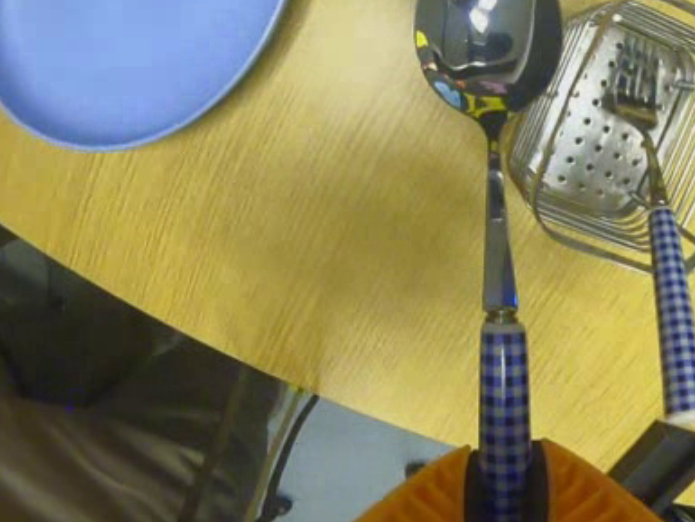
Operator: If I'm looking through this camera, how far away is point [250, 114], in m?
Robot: 0.298 m.
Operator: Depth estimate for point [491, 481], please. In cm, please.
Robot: 12.6 cm.
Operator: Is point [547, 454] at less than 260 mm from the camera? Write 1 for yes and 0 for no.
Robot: 1
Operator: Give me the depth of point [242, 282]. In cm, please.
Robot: 33.5 cm.
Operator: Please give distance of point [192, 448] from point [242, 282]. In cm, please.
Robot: 24.2 cm.
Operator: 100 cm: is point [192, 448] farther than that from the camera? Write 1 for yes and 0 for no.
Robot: 0
